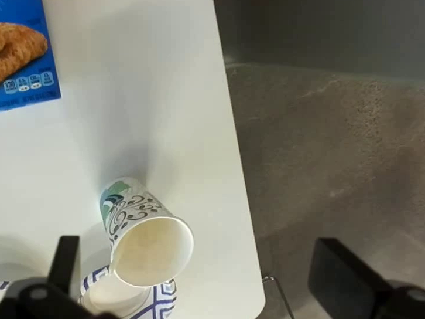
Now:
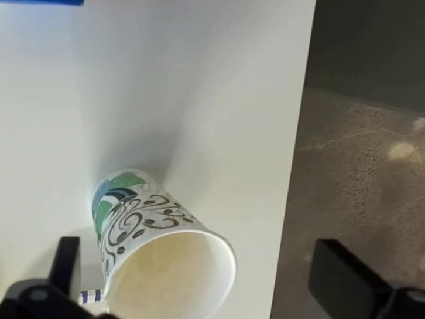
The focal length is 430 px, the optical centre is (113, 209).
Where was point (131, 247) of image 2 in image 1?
[120, 235]
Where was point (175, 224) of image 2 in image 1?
[145, 215]
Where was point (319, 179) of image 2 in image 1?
[327, 119]
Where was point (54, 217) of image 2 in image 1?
[75, 220]
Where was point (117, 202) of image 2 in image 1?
[112, 204]
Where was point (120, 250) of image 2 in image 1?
[115, 237]
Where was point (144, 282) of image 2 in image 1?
[143, 252]
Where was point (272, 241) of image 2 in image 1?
[240, 203]
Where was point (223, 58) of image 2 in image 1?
[164, 93]
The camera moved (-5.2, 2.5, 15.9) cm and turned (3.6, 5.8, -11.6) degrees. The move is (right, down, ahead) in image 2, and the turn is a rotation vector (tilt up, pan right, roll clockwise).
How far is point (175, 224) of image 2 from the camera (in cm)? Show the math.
Match in image 1: (145, 215)
Lens distortion: small
With the camera's turn undone = (145, 215) rotated by (-3.6, -5.8, 11.6) degrees = (97, 244)
Parallax in x = 97 - 175 = -78 px
Pixels from centre = 97 - 113 = -16 px
Depth = (focal length * move right - pixels from centre * move ahead) / parallax = (430 * (-5.2) - (-16) * 15.9) / (-78) = (-2236 - (-254.4)) / (-78) = -1981.6 / (-78) = 25.4 cm
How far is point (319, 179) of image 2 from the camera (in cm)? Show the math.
Match in image 1: (327, 119)
Lens distortion: small
With the camera's turn undone = (327, 119) rotated by (-3.6, -5.8, 11.6) degrees = (284, 188)
Parallax in x = 284 - 319 = -35 px
Pixels from centre = 284 - 113 = 171 px
Depth = (focal length * move right - pixels from centre * move ahead) / parallax = (430 * (-5.2) - 171 * 15.9) / (-35) = (-2236 - 2718.9) / (-35) = -4954.9 / (-35) = 141.6 cm
